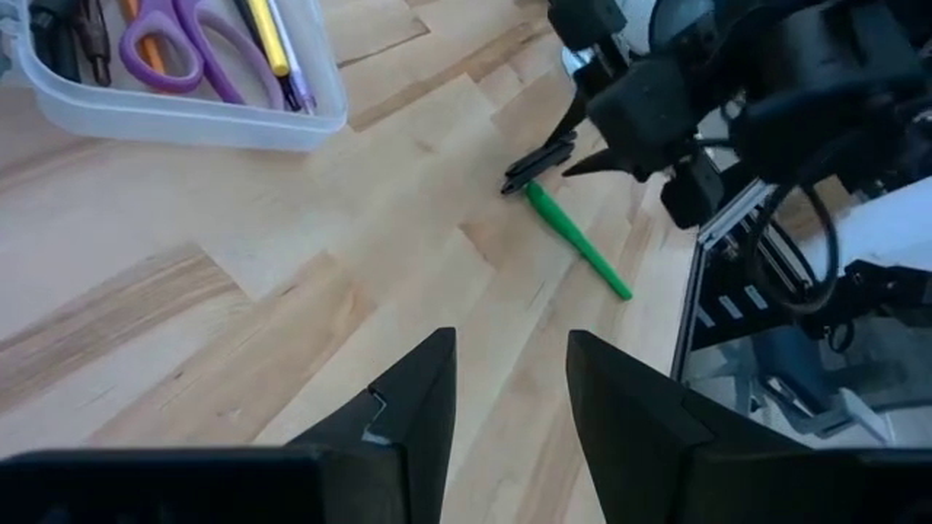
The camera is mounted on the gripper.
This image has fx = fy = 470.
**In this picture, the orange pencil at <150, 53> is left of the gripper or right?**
left

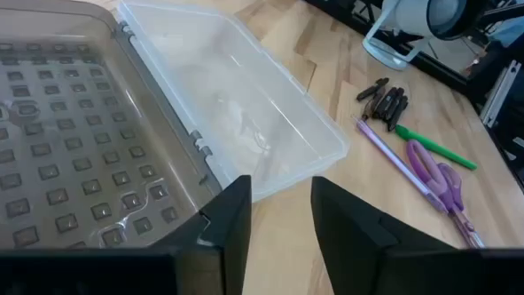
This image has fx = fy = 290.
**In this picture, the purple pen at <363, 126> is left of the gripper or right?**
right

